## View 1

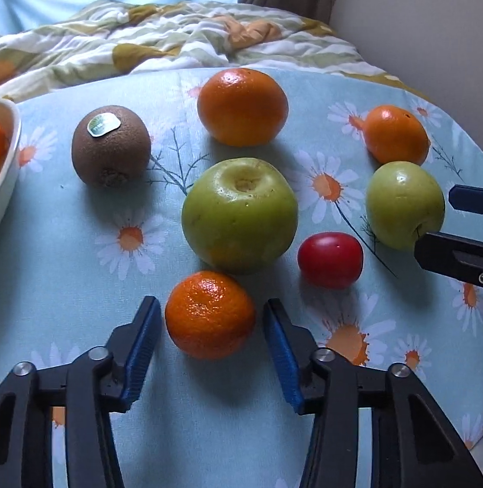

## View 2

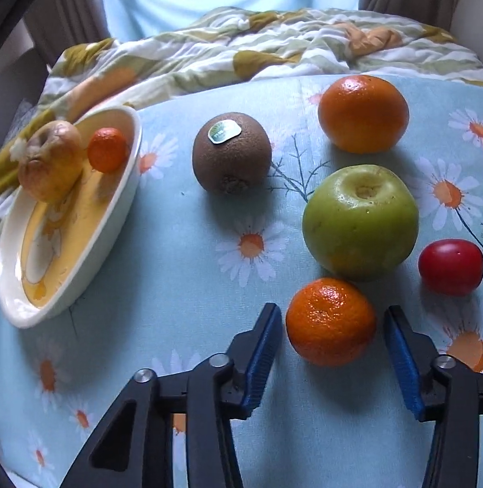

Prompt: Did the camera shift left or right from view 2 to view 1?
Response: right

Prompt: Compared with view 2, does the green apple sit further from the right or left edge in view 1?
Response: right

